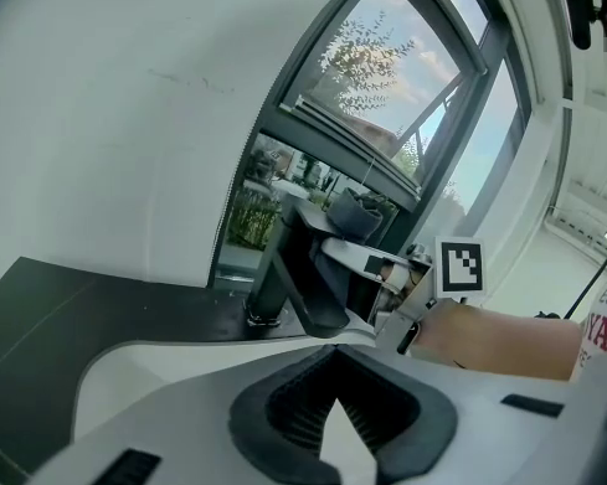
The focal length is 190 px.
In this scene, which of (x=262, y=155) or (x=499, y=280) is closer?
(x=262, y=155)

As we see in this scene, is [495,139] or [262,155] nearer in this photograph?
[262,155]

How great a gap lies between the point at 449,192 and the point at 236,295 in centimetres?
128.1

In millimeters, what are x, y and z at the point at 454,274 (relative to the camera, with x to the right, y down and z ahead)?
(148, 31, 147)

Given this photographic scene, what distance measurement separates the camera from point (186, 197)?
239 mm

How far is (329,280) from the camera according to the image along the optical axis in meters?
0.214

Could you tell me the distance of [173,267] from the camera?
0.891ft

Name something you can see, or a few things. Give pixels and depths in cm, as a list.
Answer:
- faucet (296, 283): 17.9 cm

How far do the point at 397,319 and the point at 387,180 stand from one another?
639 mm

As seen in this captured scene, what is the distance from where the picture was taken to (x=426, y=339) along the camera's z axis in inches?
6.66

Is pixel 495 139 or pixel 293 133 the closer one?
pixel 293 133

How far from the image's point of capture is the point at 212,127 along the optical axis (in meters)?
0.211

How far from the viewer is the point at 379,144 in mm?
640

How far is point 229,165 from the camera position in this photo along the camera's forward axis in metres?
0.241

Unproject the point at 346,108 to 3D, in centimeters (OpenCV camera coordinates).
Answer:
(12.9, -44.8, 54.2)

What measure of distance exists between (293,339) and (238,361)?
0.088 metres

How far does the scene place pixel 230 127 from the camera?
218mm

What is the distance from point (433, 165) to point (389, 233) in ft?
1.331
